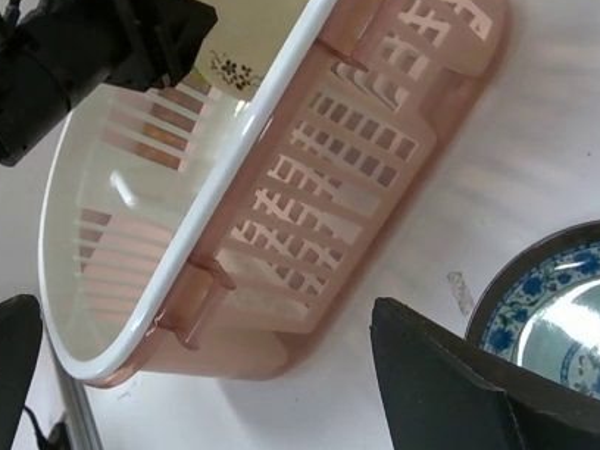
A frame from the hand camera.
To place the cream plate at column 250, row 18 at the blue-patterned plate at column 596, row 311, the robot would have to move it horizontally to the right in the image.
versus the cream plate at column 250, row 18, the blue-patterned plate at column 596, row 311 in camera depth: closer
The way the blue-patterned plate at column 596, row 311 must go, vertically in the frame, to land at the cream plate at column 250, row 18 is up.
